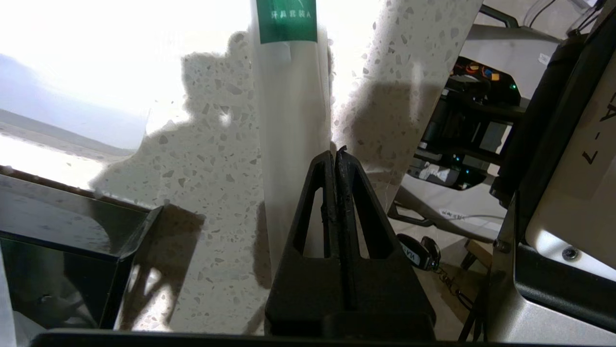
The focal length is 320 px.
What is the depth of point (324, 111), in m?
0.138
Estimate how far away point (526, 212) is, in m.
0.242
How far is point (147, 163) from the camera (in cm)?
14.5
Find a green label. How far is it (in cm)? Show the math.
Position in the image: (288, 23)
Edge pixels: (258, 21), (316, 20)
Span in the image = √((316 − 258)² + (21 − 20)²) = 58 px
Actual span ≈ 2.3 cm
Distance = focal length × actual span / span in the image = 320 × 2.3 / 58 = 12.7 cm
